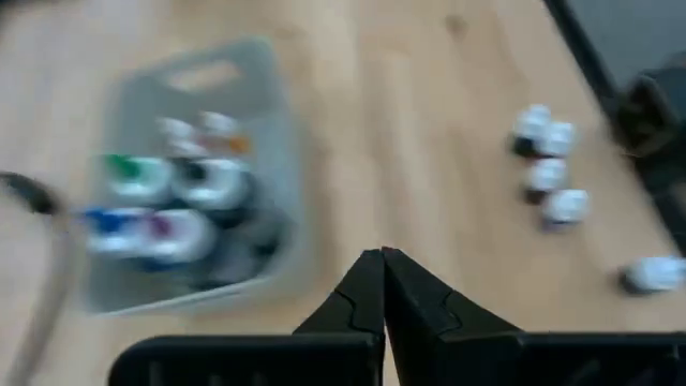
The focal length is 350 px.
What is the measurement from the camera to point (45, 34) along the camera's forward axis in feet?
1.600

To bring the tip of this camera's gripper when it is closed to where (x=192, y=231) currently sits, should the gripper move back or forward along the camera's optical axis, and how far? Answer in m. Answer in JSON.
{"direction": "forward", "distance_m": 0.076}

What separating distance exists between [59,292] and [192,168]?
0.691ft

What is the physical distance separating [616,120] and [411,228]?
0.563 ft

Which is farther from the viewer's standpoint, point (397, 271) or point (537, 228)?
point (537, 228)

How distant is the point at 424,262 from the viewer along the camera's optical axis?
0.835 feet

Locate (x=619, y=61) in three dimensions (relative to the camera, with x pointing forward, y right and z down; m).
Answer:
(0.332, 0.264, -0.130)

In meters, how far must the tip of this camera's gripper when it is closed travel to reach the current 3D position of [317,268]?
0.165

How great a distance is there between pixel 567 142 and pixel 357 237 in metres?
0.160

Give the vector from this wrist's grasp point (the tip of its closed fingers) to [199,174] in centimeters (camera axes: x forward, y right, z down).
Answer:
(9.3, -9.6, -3.2)

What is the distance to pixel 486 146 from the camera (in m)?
0.285

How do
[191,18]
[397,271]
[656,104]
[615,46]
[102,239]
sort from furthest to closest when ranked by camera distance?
[191,18] → [615,46] → [656,104] → [102,239] → [397,271]

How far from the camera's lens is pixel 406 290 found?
7.6cm

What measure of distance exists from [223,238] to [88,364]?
0.179 metres

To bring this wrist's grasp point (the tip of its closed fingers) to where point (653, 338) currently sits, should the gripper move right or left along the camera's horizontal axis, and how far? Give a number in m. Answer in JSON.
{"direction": "right", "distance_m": 0.022}

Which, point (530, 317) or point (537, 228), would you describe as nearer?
point (530, 317)

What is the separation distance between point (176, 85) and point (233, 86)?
0.155ft

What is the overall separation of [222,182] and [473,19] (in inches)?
11.97

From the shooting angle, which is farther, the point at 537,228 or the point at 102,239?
the point at 537,228

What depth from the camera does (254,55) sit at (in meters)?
0.266

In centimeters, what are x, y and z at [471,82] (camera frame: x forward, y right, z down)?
(31.6, 11.5, -10.5)

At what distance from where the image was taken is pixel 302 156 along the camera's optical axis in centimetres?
31.5

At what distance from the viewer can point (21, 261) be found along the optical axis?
0.323 meters

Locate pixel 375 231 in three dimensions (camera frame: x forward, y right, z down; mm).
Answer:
(272, 23, 27)

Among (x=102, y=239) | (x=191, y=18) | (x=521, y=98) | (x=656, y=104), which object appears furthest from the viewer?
(x=191, y=18)

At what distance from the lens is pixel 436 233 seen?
262 mm

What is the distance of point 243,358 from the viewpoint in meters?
0.036
